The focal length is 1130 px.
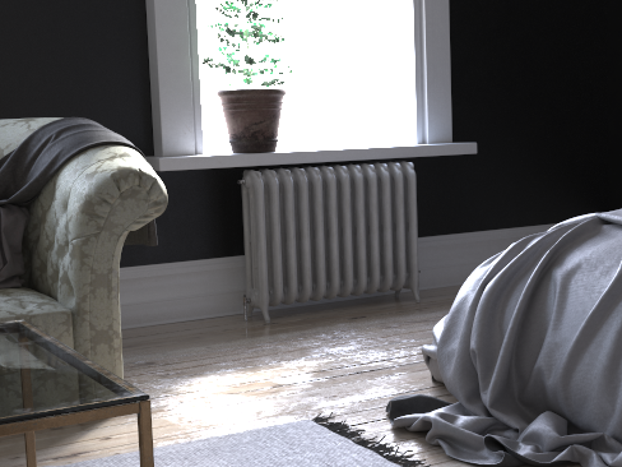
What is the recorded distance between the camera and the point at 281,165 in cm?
656

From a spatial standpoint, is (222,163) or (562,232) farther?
(222,163)

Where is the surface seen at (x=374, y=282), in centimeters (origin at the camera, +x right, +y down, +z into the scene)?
(36, 28, 648)

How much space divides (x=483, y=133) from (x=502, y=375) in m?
3.51

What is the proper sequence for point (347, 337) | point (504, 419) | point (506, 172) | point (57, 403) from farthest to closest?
point (506, 172) → point (347, 337) → point (504, 419) → point (57, 403)

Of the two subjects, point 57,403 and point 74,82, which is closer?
point 57,403

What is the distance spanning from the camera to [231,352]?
547 centimetres

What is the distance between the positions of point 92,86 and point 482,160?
2521 mm

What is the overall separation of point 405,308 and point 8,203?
2440 millimetres

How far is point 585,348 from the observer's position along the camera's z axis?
3.70 metres

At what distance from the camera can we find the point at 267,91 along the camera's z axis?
610cm

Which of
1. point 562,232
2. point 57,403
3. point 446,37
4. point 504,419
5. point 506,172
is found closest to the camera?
point 57,403

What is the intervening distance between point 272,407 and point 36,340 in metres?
1.52

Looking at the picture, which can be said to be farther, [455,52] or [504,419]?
[455,52]

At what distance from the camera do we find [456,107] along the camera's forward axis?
7073 millimetres

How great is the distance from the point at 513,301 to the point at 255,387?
49.2 inches

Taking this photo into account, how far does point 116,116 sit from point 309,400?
227cm

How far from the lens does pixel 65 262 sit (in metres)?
4.52

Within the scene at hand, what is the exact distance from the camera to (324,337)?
572cm

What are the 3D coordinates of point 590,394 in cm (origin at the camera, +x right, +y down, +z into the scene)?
(92, 53, 365)

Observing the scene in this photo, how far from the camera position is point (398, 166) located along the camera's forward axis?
255 inches

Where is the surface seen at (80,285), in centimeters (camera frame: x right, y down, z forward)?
(-86, 20, 440)

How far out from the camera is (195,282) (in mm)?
6365
